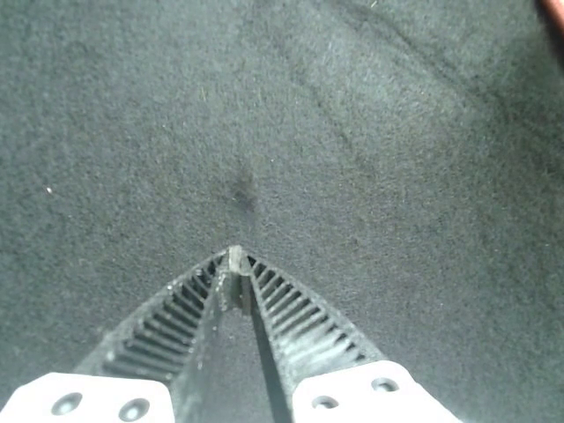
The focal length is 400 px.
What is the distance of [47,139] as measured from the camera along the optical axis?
141 mm

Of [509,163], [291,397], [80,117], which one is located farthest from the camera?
[509,163]

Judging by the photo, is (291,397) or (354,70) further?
(354,70)

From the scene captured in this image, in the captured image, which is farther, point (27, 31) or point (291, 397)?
point (27, 31)

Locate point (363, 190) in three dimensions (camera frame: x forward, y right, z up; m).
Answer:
(0.158, 0.035, 0.006)

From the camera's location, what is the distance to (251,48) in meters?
0.16

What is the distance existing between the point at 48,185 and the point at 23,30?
0.06 m

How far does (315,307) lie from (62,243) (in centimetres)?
9.1

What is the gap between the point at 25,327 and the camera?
0.436 ft

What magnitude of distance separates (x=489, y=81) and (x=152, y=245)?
0.15m

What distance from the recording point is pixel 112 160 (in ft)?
0.47

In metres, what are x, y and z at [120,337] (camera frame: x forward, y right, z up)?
(0.086, -0.033, -0.028)

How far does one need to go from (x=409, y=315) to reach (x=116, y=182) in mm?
120

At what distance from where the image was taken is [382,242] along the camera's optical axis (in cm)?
15.7

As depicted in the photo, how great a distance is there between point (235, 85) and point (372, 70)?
0.06m

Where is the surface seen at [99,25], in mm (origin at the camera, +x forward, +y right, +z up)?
(149, -65, 67)

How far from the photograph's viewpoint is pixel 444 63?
0.17 m

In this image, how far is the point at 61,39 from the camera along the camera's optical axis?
0.15 meters

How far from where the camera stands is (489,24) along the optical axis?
178 millimetres

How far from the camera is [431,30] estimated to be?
17.2 centimetres

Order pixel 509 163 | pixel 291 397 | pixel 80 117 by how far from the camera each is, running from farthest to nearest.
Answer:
pixel 509 163
pixel 80 117
pixel 291 397
